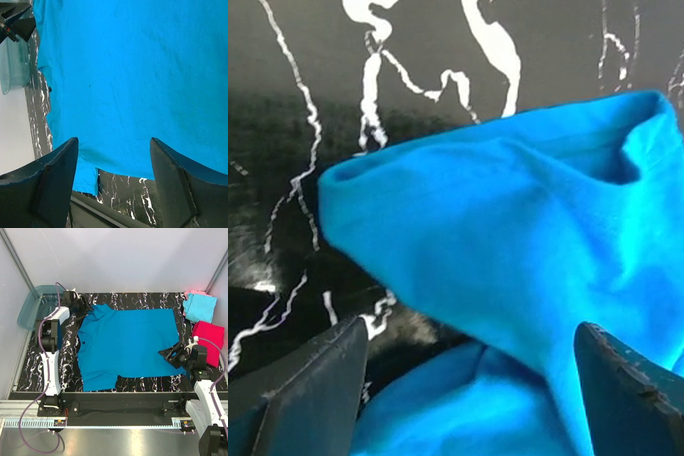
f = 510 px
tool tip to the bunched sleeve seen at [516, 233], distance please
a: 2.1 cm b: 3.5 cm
b: 3.5 cm
